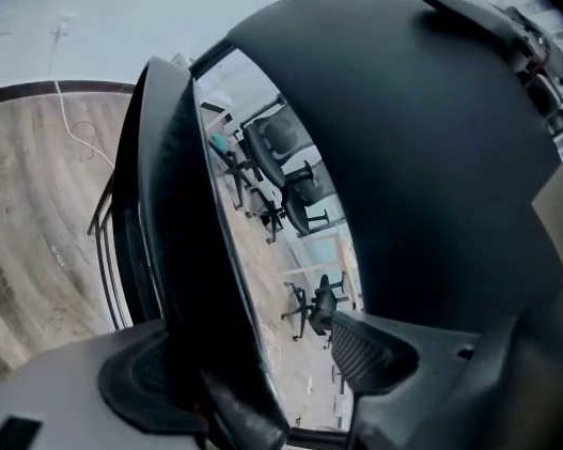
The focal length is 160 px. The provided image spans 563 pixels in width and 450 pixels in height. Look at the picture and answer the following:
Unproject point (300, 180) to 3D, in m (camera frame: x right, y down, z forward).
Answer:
(0.178, -0.414, 1.467)

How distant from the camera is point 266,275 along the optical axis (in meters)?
1.559

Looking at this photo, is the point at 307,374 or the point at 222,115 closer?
the point at 222,115

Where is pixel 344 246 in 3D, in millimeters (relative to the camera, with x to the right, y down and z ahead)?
(698, 229, 1720)

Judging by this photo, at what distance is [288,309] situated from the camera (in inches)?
69.67

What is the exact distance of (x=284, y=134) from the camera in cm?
143.8

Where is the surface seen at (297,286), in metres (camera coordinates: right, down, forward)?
(0.239, 0.887, 2.207)

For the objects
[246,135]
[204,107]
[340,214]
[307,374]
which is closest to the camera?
[246,135]

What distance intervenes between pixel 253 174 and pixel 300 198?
68.0 centimetres

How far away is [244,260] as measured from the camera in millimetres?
1316

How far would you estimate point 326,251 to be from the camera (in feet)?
9.353

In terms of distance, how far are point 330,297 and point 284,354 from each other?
0.786 metres

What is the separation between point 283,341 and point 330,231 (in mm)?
1689

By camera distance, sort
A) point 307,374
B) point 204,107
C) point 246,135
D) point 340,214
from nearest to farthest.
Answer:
1. point 246,135
2. point 204,107
3. point 307,374
4. point 340,214

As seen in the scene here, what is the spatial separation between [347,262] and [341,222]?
918 mm

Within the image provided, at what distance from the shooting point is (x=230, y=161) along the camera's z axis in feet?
4.386

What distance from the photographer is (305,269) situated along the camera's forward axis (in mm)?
1711

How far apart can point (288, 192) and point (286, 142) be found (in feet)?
1.608

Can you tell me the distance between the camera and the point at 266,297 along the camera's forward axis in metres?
1.431

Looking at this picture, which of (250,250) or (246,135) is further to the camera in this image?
(250,250)

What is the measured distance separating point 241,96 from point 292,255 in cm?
199.9

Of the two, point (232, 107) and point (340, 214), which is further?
point (340, 214)

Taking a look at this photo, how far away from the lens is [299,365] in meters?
1.553
